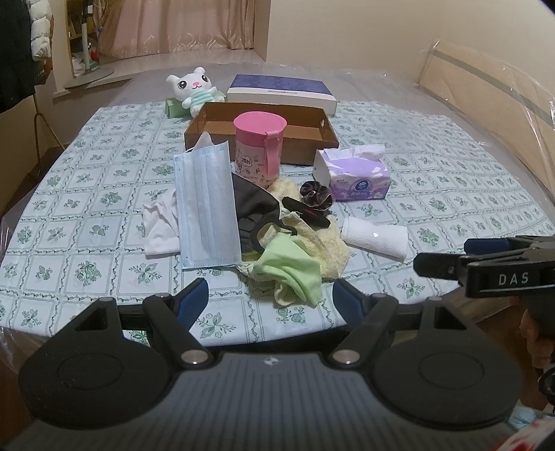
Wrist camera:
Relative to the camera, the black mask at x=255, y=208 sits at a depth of 36.3 centimeters.
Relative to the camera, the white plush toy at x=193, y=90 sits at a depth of 66.2 centimeters.
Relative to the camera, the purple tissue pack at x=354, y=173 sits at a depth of 45.3 centimeters.
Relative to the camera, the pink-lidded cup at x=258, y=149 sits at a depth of 42.0 centimeters.
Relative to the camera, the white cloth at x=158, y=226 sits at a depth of 38.7 centimeters.
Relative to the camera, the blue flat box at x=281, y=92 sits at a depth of 77.4 centimeters.
